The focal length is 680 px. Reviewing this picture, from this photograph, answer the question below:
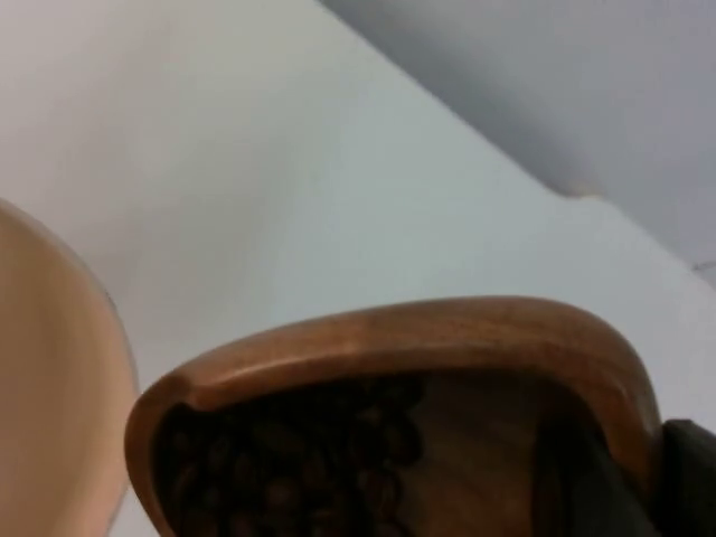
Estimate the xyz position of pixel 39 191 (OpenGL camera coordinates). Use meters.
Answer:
(-0.160, 0.049, -0.348)

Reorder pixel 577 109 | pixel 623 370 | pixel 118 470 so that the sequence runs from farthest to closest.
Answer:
pixel 577 109 > pixel 118 470 > pixel 623 370

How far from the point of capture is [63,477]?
0.327 meters

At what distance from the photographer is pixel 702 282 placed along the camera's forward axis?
58.1cm

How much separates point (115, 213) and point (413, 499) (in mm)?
283

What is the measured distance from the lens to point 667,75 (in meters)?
0.428

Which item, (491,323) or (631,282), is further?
(631,282)

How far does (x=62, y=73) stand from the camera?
365 millimetres

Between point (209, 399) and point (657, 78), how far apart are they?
41.2 cm

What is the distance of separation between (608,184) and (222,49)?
1.026 ft

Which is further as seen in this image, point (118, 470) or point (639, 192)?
point (639, 192)

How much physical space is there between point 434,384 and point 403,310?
1.6cm

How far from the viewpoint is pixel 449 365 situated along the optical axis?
0.107 meters

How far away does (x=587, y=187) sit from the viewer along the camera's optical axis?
0.551m

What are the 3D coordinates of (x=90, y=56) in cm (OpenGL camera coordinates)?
(-14.5, 12.6, -37.4)

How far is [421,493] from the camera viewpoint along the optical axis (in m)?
0.129

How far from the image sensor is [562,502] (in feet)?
0.312

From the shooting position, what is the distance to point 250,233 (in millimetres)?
396

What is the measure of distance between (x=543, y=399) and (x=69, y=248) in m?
0.296

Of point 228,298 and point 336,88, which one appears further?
point 336,88

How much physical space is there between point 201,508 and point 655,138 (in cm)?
44.5

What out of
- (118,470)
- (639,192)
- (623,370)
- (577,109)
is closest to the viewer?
(623,370)

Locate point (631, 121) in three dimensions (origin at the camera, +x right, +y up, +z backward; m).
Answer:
(0.189, 0.115, -0.474)
